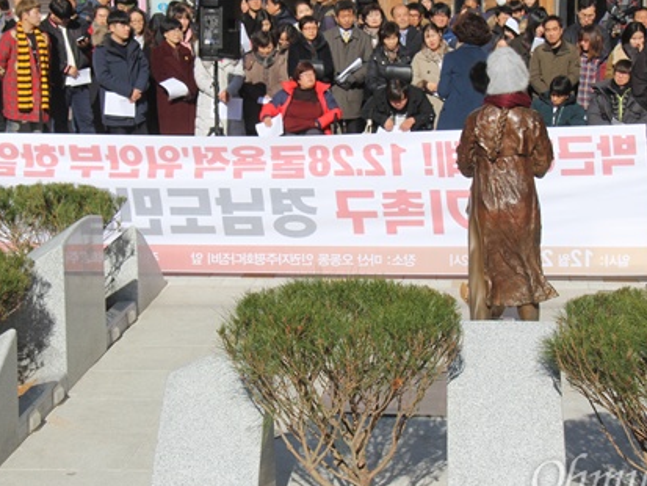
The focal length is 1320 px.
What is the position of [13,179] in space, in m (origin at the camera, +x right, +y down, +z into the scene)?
(-2.64, -0.54, 11.28)

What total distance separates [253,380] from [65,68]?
8915mm

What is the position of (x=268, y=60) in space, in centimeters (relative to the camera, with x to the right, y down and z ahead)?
(-55, -184, 1331)

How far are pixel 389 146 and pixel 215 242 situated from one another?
164 cm

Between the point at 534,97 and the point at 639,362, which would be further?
the point at 534,97

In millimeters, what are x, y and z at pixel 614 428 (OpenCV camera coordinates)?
(1577, 1004, 7185)

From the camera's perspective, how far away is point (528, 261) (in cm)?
759

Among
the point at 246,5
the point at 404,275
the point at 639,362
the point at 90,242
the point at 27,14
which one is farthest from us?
the point at 246,5

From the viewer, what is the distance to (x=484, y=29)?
11.0 meters

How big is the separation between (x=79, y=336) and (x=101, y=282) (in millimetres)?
516

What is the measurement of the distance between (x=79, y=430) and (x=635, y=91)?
16.5ft

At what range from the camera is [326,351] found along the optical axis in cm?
536

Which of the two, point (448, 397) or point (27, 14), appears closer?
point (448, 397)

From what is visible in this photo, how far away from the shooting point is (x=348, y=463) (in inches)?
230

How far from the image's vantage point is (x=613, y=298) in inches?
229

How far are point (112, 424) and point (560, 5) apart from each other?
1437 centimetres

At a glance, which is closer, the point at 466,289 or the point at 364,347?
the point at 364,347

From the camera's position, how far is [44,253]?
8.09 metres

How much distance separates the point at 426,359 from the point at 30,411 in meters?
2.97

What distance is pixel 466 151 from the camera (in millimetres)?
7707

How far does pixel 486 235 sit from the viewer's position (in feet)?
25.1

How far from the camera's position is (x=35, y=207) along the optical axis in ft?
30.4

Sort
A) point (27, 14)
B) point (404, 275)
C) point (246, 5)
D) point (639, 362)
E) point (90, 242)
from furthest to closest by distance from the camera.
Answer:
point (246, 5) → point (27, 14) → point (404, 275) → point (90, 242) → point (639, 362)
